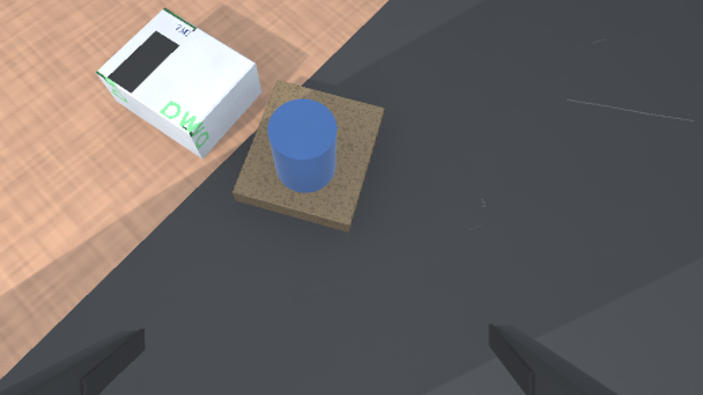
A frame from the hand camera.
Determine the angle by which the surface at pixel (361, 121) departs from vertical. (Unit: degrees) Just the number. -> 90
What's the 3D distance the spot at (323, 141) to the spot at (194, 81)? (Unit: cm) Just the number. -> 8
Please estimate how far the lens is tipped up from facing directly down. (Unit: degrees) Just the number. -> 22
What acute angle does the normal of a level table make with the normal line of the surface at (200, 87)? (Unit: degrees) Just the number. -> 0
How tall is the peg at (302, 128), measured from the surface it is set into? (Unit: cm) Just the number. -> 4
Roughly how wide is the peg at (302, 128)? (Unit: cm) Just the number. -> 3
